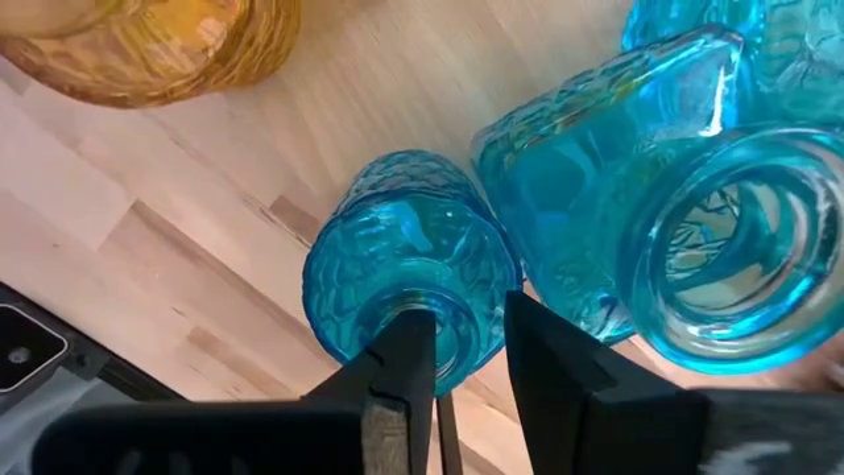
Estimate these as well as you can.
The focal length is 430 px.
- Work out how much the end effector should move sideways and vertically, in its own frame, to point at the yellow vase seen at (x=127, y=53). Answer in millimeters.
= left by 81 / up by 61
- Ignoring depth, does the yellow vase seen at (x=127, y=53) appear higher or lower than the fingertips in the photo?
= higher
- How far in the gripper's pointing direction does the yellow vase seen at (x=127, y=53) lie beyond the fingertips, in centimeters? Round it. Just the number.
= 1
